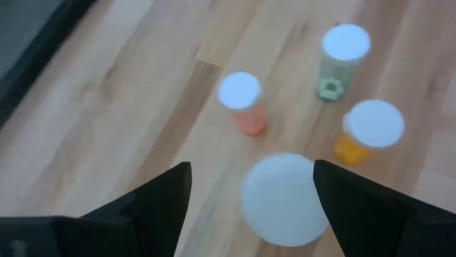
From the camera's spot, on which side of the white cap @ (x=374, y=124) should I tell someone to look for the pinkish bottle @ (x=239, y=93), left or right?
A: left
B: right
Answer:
A
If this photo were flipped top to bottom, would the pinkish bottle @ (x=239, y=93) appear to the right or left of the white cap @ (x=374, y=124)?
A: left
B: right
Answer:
A
